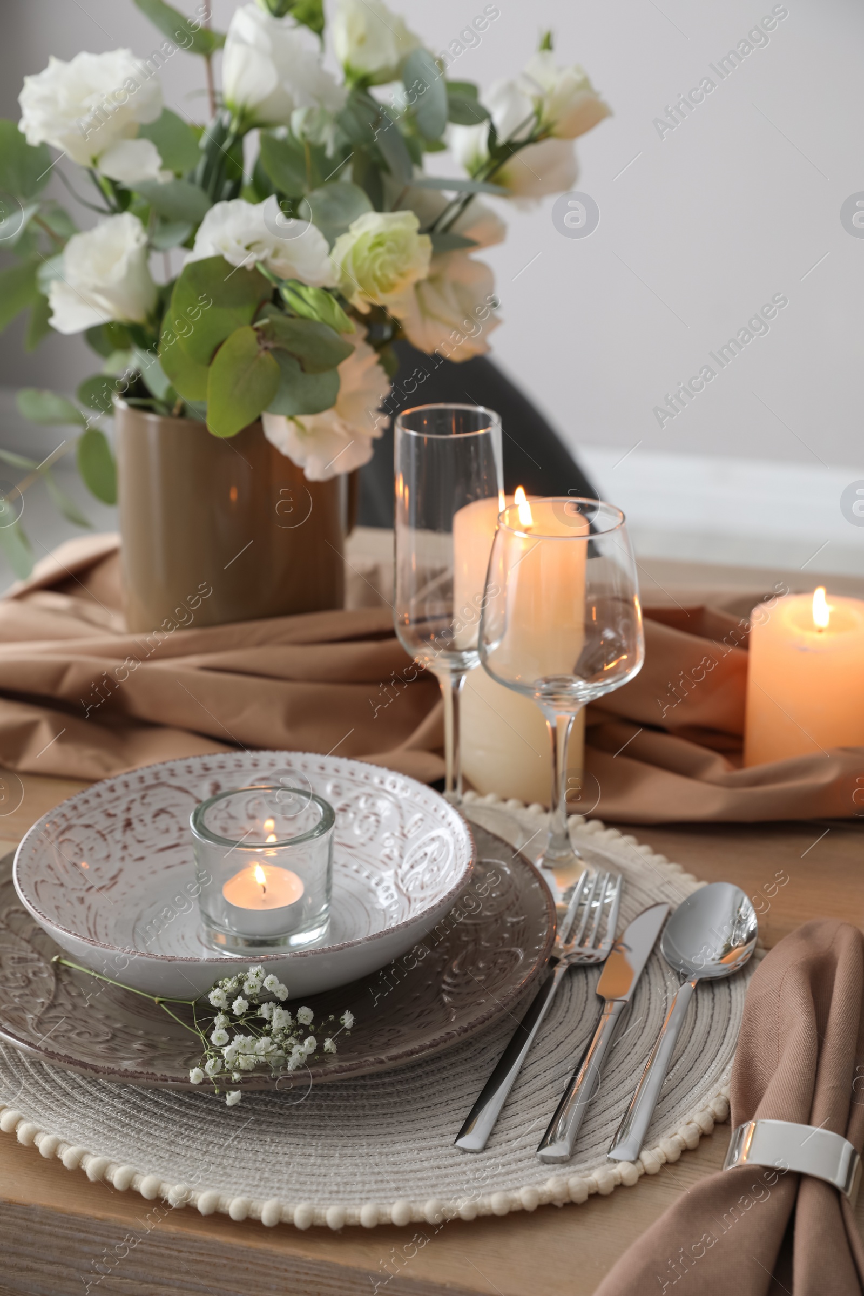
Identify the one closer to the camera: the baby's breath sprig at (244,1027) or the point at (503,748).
The baby's breath sprig at (244,1027).
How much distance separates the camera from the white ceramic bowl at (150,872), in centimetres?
89.5cm.
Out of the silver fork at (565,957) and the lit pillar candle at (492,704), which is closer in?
The silver fork.
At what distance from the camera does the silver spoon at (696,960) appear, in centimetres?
85.9cm.
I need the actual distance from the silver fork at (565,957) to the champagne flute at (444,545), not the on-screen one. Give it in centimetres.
22.2cm.
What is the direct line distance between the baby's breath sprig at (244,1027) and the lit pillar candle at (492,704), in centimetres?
29.7cm.
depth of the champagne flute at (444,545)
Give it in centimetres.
95.0cm.
